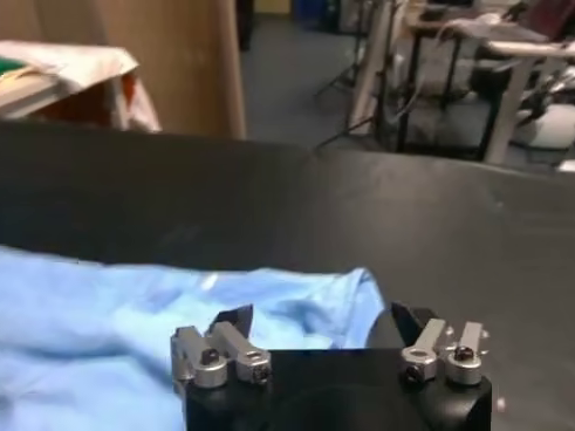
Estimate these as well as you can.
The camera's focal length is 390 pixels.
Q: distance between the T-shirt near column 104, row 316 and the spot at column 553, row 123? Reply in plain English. Close to 2787 millimeters.
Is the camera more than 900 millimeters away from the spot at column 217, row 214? Nope.
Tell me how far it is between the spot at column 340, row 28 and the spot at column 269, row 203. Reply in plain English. That's roughly 5779 millimeters.
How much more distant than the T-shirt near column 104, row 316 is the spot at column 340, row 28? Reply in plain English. 5222 millimeters behind.
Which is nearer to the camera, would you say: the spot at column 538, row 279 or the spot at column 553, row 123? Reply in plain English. The spot at column 538, row 279, I think.
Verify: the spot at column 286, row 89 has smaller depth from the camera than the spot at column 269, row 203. Nope.
